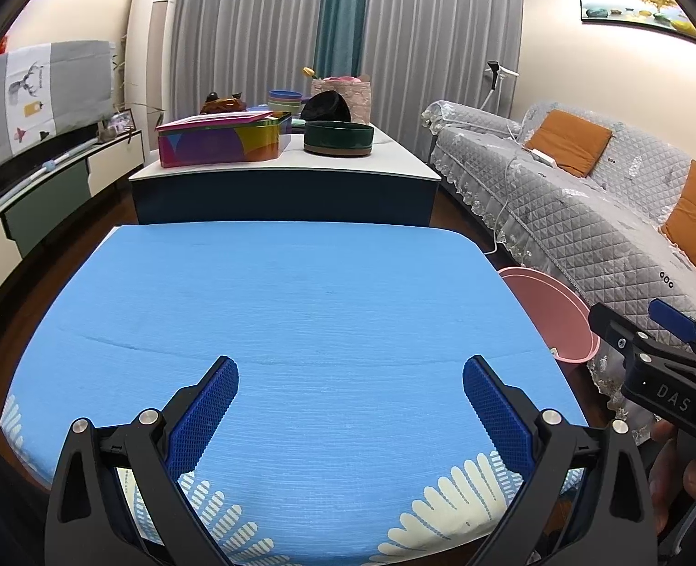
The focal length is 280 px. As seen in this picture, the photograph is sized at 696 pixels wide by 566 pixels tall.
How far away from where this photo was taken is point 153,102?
4.248 feet

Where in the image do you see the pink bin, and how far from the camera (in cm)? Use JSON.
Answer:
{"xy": [554, 314], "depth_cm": 49.1}

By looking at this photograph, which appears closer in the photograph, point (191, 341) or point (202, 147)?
point (191, 341)

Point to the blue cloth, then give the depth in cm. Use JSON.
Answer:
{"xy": [286, 310], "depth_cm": 31.9}

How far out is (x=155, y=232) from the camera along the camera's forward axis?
428 mm

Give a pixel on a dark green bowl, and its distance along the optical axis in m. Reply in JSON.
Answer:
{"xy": [338, 137], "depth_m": 0.479}

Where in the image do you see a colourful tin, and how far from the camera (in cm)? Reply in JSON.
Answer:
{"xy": [222, 140], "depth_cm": 41.5}

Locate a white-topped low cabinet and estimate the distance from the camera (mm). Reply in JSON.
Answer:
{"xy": [286, 172], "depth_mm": 436}

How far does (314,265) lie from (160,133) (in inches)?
15.72

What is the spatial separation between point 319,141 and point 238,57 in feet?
6.463

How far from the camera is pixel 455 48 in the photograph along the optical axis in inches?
62.79

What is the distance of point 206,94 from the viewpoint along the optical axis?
66.25 inches

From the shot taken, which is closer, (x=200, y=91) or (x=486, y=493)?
(x=486, y=493)

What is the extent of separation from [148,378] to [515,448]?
11.67 inches

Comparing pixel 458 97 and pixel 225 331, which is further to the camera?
pixel 458 97

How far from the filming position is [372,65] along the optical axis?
1.713m

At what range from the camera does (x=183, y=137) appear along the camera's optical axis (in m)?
0.400

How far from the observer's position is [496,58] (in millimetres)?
1604

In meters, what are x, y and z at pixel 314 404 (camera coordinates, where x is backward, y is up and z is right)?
(-0.230, -0.106, -0.029)

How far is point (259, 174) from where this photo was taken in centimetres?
43.2

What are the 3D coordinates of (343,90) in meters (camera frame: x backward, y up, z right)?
(-0.808, 0.659, -0.018)

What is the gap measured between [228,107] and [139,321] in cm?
47.8
